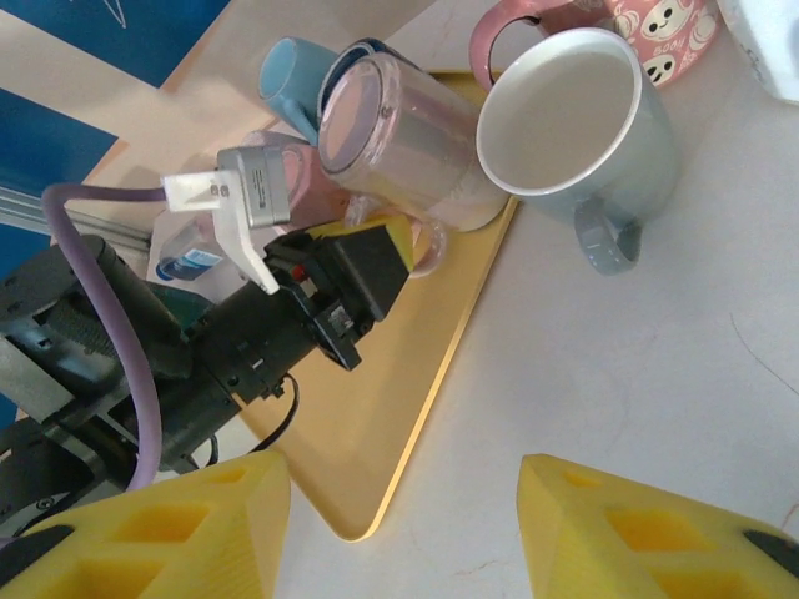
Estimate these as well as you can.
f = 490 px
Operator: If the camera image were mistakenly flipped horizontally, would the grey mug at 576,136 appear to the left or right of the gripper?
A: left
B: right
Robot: A
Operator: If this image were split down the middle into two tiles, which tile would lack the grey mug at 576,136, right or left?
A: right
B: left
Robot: B
